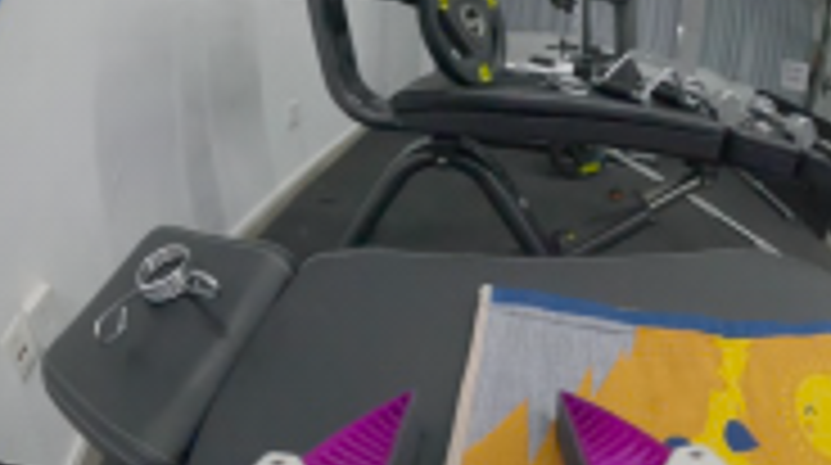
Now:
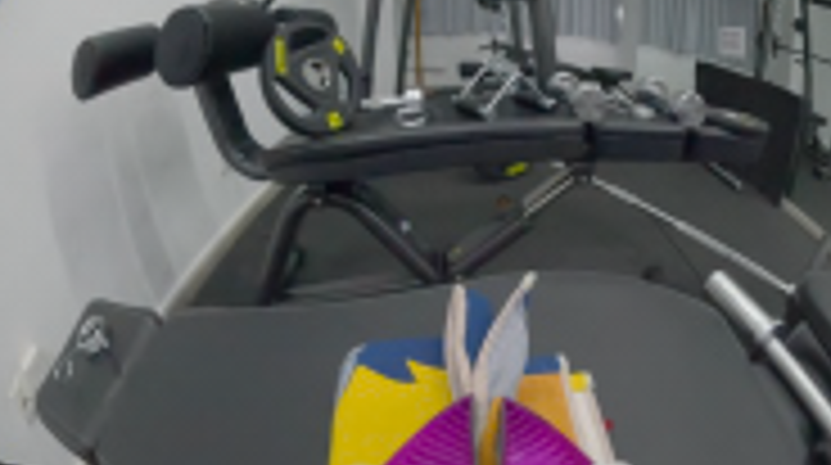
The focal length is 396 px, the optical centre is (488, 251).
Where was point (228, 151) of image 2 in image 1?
[338, 89]
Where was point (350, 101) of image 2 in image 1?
[494, 59]
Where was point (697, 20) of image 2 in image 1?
[753, 49]
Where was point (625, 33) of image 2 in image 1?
[684, 53]
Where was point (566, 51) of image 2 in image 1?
hidden
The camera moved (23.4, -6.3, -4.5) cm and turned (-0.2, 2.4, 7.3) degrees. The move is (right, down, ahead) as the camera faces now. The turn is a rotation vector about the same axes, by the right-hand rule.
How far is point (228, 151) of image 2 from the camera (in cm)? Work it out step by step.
Same point in image 1: (338, 89)
Lens distortion: too large to triangulate
Depth by eye ≈ 77.2 cm
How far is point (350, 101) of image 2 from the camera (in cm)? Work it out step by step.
Same point in image 1: (494, 59)
Lens distortion: too large to triangulate
Depth by eye ≈ 77.4 cm
